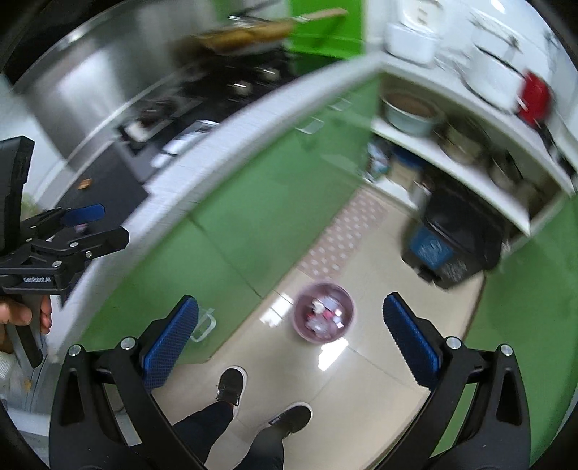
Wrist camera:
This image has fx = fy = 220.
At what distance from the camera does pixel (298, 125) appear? The depth is 450mm.
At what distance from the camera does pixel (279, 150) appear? The depth is 460mm.
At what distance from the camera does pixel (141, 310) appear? The depth is 368mm.
